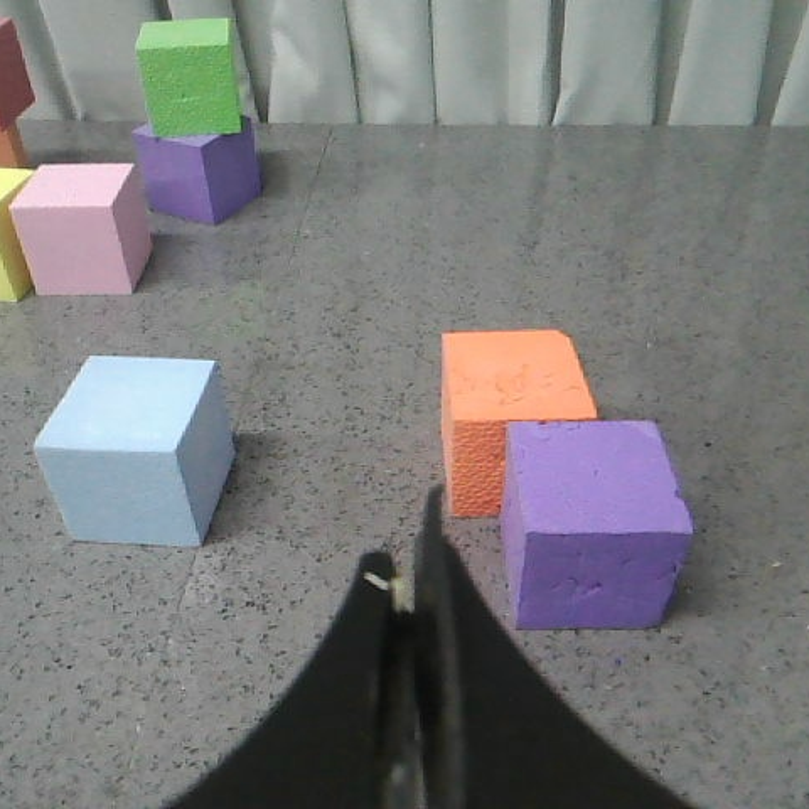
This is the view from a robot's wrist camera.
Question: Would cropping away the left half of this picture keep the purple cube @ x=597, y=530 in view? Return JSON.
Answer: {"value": "yes"}

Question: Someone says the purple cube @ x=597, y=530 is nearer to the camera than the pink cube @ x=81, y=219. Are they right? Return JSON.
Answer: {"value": "yes"}

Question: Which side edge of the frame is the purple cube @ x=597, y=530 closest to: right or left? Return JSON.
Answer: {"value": "right"}

